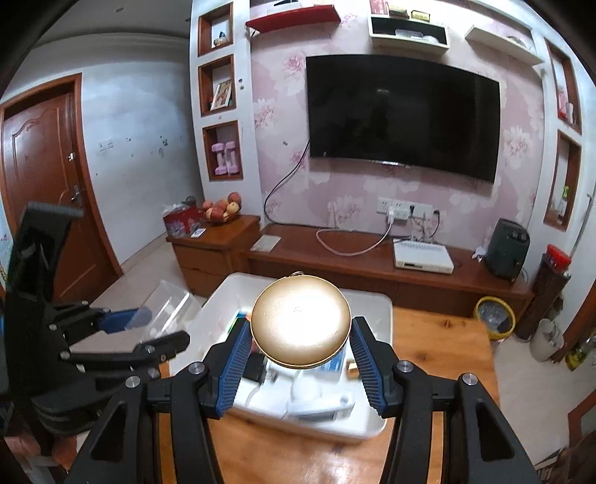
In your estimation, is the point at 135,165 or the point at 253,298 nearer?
the point at 253,298

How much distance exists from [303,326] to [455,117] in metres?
1.261

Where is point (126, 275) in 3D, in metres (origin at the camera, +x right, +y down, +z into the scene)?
(-1.649, 0.115, 1.709)

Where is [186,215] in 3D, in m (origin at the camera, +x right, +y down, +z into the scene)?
(-0.640, -0.267, 1.144)

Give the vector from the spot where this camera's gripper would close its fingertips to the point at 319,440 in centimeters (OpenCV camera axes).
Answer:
(2.3, 20.9, 11.9)

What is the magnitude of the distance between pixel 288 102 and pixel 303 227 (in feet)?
2.567

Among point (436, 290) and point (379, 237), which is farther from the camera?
point (379, 237)

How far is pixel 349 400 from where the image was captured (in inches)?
9.86

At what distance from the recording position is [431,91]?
747mm

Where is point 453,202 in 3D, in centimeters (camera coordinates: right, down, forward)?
(86.2, -34.5, 106.7)

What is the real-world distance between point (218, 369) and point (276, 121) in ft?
4.520

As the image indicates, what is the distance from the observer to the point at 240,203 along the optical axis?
135.2 cm

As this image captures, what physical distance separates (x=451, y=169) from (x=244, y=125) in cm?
115.4

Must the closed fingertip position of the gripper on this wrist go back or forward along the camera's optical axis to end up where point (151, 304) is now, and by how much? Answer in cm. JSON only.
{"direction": "forward", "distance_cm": 3.5}

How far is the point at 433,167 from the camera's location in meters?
0.970

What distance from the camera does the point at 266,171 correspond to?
1.344m

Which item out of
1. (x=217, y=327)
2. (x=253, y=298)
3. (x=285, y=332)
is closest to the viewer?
(x=285, y=332)

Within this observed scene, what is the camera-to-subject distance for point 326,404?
0.249 meters

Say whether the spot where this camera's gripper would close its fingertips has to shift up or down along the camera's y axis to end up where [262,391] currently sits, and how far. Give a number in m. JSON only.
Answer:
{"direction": "down", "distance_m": 0.163}

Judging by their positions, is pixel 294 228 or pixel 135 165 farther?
pixel 135 165

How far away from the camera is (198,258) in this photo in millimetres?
1223

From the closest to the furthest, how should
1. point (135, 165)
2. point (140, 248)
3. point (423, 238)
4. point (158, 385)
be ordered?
point (158, 385) < point (423, 238) < point (135, 165) < point (140, 248)

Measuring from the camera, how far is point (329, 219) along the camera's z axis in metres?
1.394

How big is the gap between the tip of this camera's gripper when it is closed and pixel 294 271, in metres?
1.084

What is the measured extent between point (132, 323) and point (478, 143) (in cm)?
139.6

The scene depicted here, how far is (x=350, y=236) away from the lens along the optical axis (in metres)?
1.328

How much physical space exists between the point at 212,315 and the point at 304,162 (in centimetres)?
110.7
